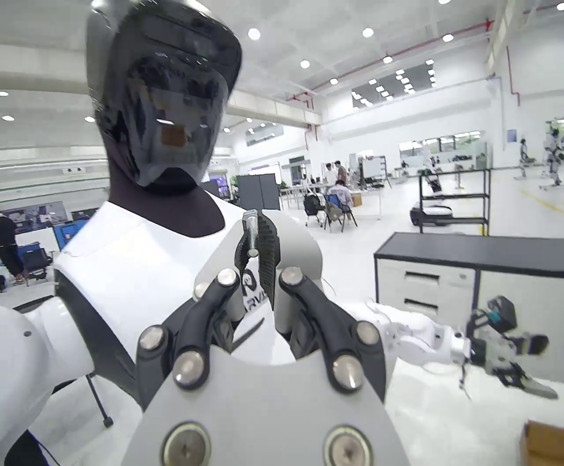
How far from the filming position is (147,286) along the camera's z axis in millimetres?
226

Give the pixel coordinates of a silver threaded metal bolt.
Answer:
[251,232]

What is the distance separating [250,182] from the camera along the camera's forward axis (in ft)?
13.99

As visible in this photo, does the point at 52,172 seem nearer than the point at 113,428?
No

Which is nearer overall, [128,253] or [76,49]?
[128,253]

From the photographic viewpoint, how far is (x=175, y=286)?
23.4cm

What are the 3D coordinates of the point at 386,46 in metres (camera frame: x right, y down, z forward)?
(3.007, -4.615, 4.952)

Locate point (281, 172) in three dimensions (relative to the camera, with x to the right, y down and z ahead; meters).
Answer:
(0.401, -1.820, 6.958)

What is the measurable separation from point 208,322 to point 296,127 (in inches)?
305.58

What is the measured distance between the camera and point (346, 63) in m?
5.47

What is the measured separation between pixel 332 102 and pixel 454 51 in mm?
3397

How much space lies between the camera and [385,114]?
234.90 inches

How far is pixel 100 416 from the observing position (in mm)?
1386

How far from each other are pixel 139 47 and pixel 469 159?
735.0 cm

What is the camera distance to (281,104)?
6.61 m

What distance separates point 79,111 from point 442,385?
23.065ft

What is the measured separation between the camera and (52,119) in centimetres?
460.4

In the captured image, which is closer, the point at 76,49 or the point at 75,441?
the point at 75,441
